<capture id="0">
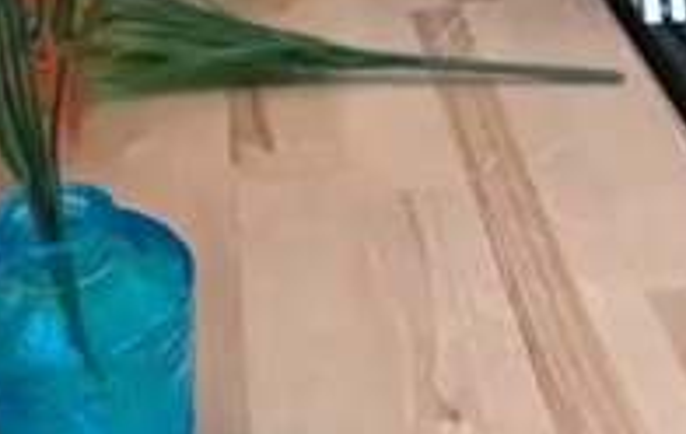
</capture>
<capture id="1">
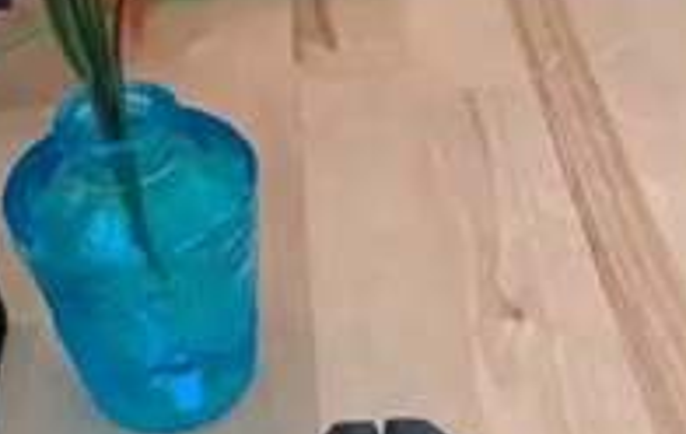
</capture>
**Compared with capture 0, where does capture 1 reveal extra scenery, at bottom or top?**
bottom

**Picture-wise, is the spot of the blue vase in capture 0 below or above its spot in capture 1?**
below

